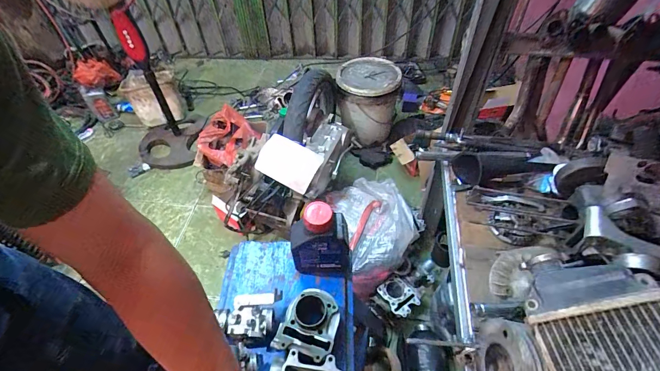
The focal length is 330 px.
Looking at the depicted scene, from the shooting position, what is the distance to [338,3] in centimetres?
200.3

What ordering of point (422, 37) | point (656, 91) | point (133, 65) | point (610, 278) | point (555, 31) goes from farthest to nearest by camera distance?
point (133, 65) > point (422, 37) > point (656, 91) > point (555, 31) > point (610, 278)

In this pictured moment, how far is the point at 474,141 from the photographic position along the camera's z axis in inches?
34.20

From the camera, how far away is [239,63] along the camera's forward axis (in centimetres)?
213.1

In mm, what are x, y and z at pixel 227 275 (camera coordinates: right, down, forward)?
(-224, 197, 715)

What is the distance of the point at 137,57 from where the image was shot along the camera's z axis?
1.379 m

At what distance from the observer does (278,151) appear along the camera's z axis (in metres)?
1.117

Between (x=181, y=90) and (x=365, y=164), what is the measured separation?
1201mm

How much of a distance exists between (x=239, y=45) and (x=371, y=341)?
201.8 centimetres

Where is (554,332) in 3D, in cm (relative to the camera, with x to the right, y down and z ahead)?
(25.3, 16.6, 36.8)

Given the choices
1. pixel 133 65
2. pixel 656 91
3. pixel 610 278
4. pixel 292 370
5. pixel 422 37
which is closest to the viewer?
pixel 610 278

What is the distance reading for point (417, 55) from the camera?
2.044m

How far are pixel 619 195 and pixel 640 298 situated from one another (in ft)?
0.680

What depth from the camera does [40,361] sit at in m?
0.446

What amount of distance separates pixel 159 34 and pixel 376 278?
2.165 m

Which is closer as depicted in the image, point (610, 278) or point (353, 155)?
point (610, 278)

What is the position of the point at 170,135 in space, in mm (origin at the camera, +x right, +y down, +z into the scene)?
(-823, -260, 1688)

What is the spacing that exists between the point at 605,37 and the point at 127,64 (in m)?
2.366

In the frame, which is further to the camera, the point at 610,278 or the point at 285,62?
the point at 285,62

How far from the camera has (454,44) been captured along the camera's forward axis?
1.896 m

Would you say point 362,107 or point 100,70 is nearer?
point 362,107

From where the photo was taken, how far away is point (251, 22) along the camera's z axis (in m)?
2.133

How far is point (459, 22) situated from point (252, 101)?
47.55 inches
